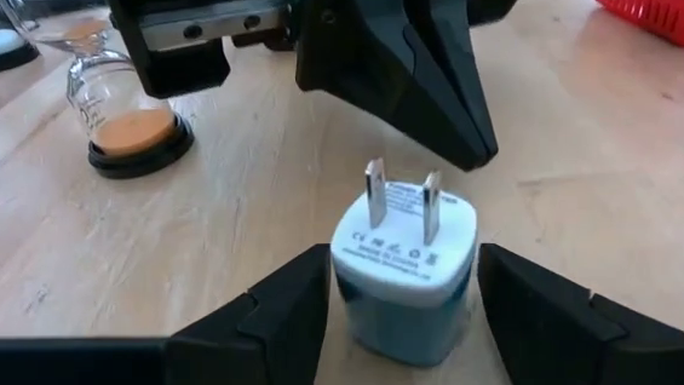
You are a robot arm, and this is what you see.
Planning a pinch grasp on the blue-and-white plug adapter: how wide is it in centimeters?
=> 3.1
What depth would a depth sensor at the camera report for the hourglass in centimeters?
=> 17.2
